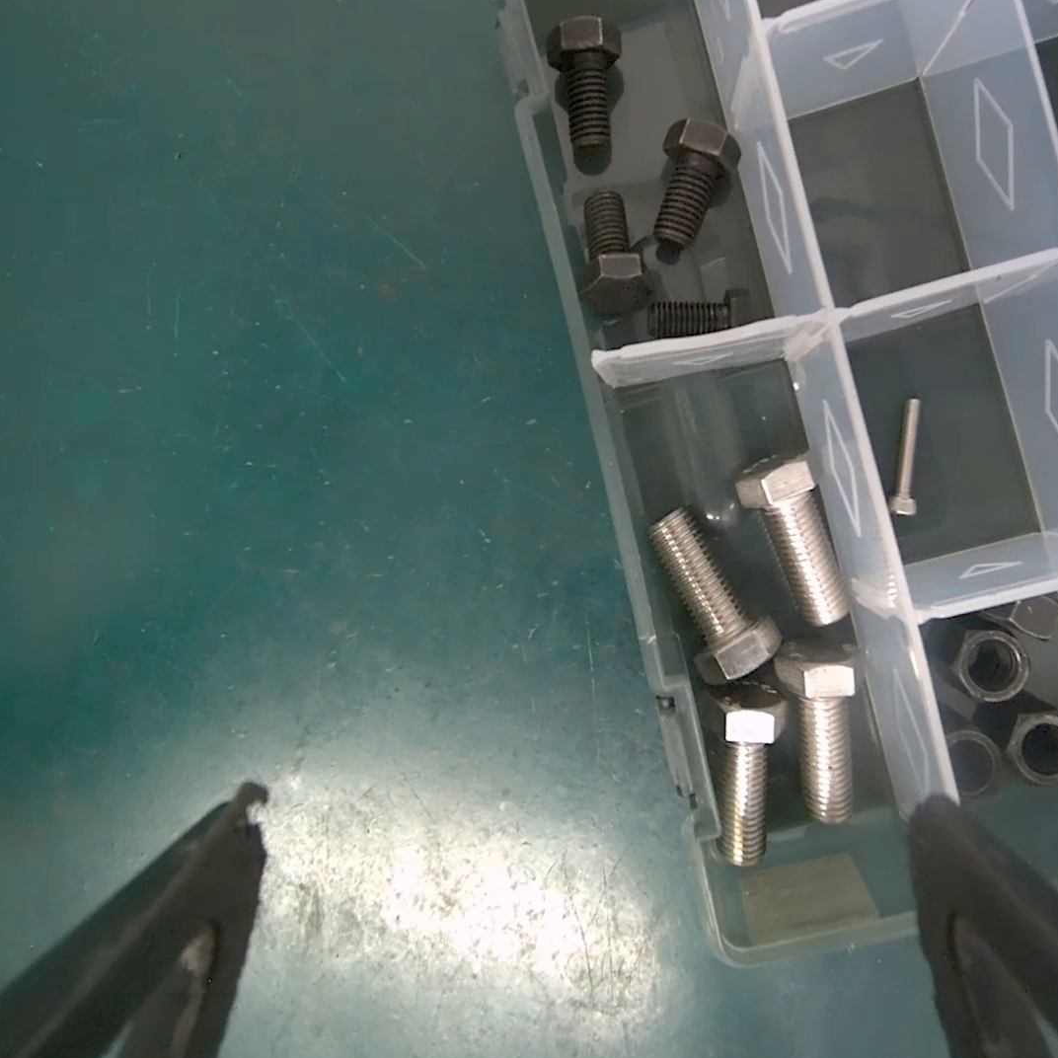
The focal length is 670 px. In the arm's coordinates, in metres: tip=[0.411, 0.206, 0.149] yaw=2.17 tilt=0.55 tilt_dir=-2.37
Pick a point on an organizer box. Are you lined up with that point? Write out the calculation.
Organizer box: pixel (681, 708)
Spot straight below the gripper: (606, 647)
Error right in the picture: about 0.022 m
Error up in the picture: about -0.005 m
Picture right, in the arm's axes = (cos(yaw), sin(yaw)) = (cos(2.17), sin(2.17)) = (-0.564, 0.826)
Picture up, in the arm's axes = (-sin(yaw), cos(yaw)) = (-0.826, -0.564)
Move = error right * picture right + error up * picture up = 0.022 * (-0.564, 0.826) + (-0.005) * (-0.826, -0.564) = (-0.008, 0.021) m
Target = tip + move = (0.411, 0.206) + (-0.008, 0.021) = (0.403, 0.227) m
Length of the move = sqrt((-0.008)^2 + 0.021^2) = 0.022 m
Lined up (within 0.02 m)? 0.022 >= 0.02, so no
